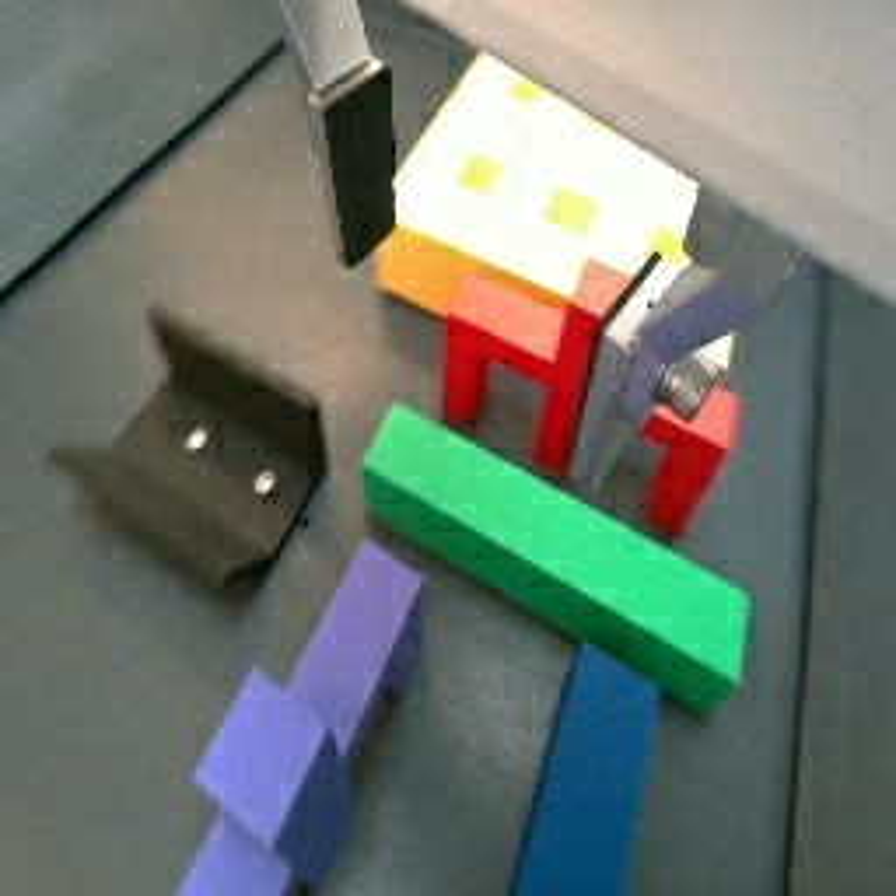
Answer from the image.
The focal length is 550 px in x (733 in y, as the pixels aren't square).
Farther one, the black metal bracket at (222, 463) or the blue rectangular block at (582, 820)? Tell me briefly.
The black metal bracket is the farther one.
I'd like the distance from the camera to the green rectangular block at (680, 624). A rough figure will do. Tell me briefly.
The green rectangular block at (680, 624) sits about 258 millimeters away.
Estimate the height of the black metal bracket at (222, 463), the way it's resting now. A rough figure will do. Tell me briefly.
It stands 47 millimeters high.
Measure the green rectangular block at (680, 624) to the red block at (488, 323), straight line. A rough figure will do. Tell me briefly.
About 150 millimeters apart.
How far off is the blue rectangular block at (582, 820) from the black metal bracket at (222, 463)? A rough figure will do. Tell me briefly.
Estimated: 239 millimeters.
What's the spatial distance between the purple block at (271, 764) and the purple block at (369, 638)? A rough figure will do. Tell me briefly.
~60 millimeters
